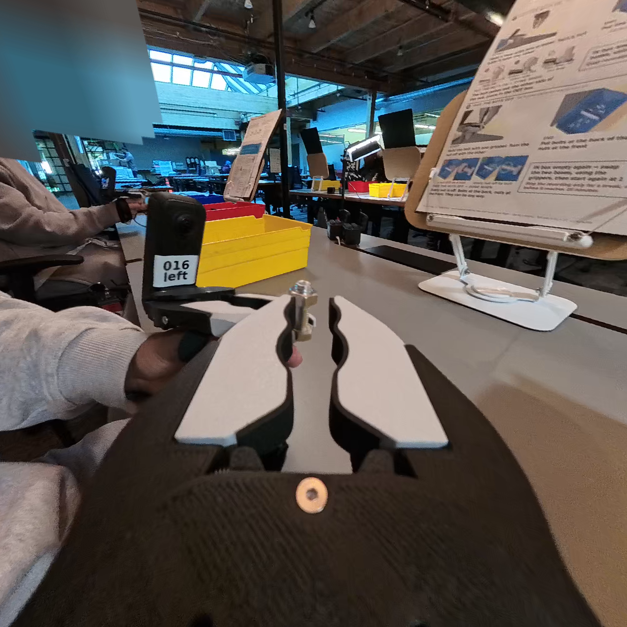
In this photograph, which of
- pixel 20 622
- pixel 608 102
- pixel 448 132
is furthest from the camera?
pixel 448 132

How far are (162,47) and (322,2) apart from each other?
2814 mm

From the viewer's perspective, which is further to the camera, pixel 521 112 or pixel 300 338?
pixel 521 112

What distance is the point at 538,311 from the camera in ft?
1.453

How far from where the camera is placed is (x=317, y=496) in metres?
0.053

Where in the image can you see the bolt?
(302, 317)

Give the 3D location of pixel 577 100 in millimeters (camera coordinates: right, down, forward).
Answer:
(342, -275, 340)

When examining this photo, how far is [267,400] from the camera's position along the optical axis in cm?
7.4

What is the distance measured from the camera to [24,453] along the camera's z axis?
37.44 inches

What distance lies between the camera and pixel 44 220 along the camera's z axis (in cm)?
82.4

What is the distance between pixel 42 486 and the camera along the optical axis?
0.683ft

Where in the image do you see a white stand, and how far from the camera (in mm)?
[502,302], 469 mm

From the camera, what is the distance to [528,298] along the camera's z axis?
47.0cm

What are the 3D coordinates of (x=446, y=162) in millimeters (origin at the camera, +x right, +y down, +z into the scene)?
(230, -261, 454)

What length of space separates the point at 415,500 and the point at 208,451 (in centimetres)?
4.6

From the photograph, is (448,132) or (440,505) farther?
(448,132)

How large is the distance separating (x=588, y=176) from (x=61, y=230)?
1284mm

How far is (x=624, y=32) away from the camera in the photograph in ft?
1.053

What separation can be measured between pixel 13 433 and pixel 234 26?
6.973 m
